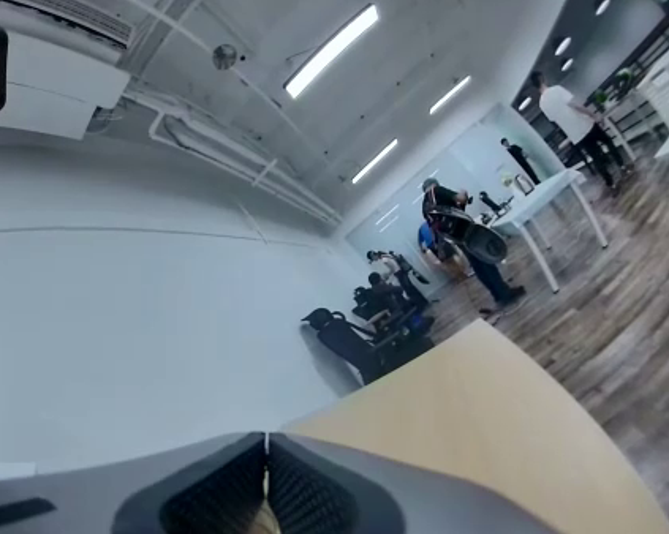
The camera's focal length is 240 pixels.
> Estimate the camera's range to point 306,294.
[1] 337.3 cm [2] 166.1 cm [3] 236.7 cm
3
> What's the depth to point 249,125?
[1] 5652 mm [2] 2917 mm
2
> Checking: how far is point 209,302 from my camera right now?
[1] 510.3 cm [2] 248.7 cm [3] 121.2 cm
3
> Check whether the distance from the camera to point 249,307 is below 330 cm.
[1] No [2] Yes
2
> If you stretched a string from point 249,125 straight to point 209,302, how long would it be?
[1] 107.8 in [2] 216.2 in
1
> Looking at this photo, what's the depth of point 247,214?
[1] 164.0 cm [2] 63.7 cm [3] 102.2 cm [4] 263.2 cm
4
